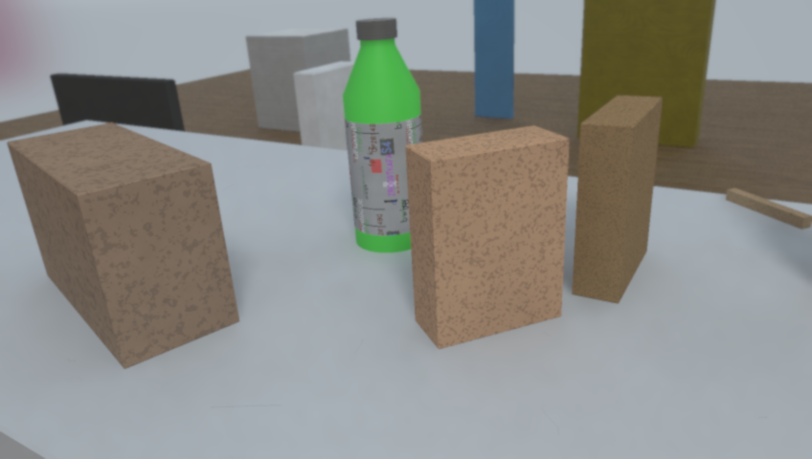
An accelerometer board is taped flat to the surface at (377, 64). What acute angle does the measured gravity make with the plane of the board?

Roughly 26°.

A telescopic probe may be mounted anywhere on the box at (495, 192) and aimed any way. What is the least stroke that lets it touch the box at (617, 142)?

Roughly 2 cm.

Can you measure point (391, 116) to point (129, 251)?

Roughly 20 cm.

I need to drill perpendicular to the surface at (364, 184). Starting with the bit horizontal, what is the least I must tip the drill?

Roughly 0°.

